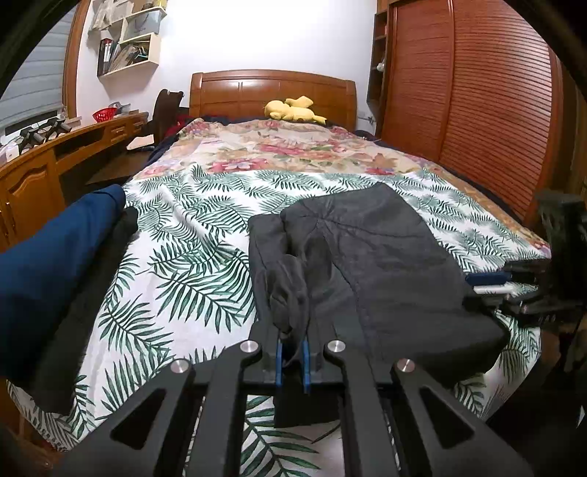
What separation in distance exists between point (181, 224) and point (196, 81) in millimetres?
1759

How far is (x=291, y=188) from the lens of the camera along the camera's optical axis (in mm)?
585

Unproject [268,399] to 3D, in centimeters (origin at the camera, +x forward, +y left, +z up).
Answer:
(15.4, 1.9, -12.8)

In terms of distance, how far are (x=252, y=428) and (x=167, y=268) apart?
230mm

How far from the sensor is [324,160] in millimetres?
871

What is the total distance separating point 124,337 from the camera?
17.5 cm

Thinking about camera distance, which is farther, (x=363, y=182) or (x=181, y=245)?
(x=363, y=182)

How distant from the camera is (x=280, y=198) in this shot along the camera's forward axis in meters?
0.522

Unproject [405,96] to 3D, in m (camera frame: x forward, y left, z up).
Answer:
(1.222, -0.820, 1.068)

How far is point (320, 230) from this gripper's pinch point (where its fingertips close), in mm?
129

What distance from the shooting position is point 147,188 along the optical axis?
51.9 centimetres

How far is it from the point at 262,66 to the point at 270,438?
85.33 inches

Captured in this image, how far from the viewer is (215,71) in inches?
55.19

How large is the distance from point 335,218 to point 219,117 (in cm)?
159.5

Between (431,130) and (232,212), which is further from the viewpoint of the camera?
(431,130)

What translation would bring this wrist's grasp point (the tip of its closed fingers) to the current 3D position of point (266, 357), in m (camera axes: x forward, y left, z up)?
(-0.053, 0.010, -0.008)

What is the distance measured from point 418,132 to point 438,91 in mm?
339

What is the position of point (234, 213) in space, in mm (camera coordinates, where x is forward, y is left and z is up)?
(438, 113, 61)

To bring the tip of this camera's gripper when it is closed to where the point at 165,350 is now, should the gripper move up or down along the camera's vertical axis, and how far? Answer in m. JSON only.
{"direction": "down", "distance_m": 0.069}

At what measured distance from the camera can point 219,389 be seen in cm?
5.6

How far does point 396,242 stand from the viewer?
0.851ft

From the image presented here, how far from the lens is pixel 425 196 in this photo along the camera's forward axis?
62.5 centimetres

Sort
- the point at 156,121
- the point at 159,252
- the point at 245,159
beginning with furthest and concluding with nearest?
the point at 156,121 > the point at 245,159 > the point at 159,252

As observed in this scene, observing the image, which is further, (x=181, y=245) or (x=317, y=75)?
(x=317, y=75)

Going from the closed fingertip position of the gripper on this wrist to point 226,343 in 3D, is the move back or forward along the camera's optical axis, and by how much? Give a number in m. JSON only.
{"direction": "forward", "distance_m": 0.067}

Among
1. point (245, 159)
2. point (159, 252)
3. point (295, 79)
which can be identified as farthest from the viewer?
point (295, 79)

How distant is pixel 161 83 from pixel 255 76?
0.840m
